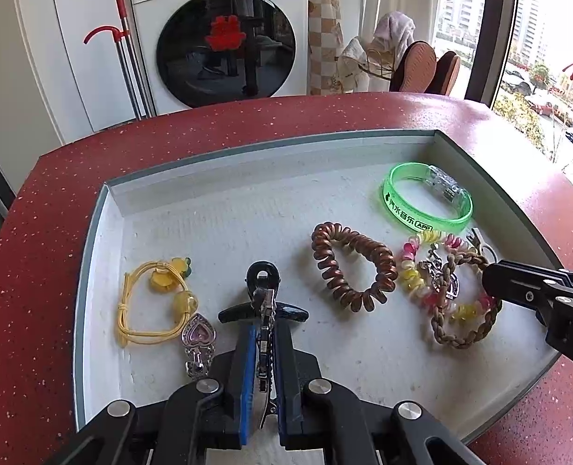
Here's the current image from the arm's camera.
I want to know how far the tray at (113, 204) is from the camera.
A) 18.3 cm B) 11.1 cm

A

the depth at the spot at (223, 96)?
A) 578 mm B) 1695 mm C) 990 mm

C

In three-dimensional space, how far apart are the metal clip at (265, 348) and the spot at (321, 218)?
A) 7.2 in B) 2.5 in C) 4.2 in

C

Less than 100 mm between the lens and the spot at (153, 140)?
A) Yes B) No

B

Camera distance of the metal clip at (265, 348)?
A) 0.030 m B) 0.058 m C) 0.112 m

C

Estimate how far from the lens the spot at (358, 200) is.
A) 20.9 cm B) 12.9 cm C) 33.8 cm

A

